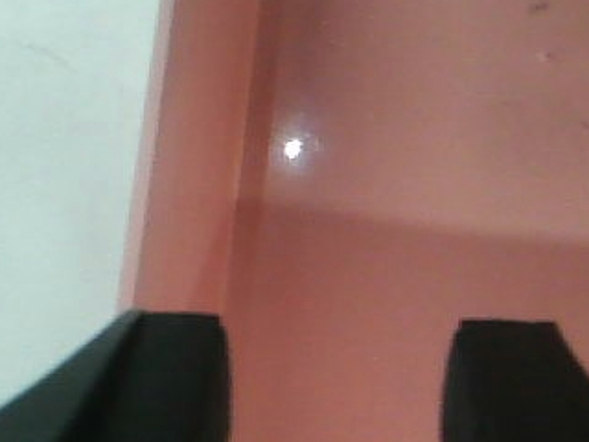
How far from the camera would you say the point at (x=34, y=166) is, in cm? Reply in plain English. In camera coordinates, the point at (x=34, y=166) has a depth of 29.5 cm.
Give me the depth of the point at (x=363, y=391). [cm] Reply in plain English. The z-distance from the camera to the point at (x=363, y=391) is 28.8 cm.
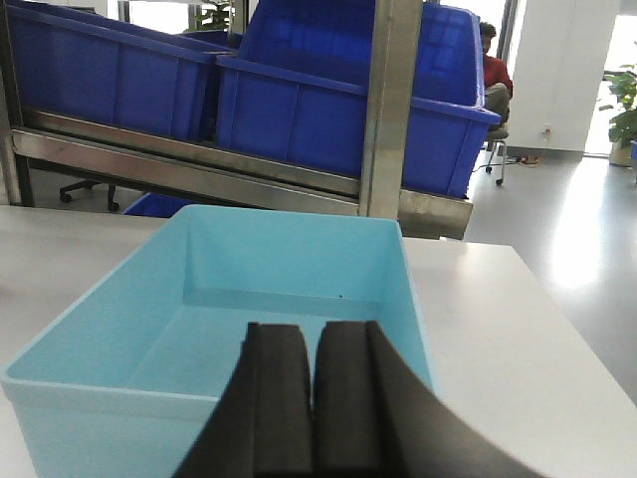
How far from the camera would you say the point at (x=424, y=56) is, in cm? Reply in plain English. In camera coordinates, the point at (x=424, y=56) has a depth of 95.8 cm.
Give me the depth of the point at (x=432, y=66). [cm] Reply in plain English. The z-distance from the camera to the point at (x=432, y=66) is 95.6 cm.
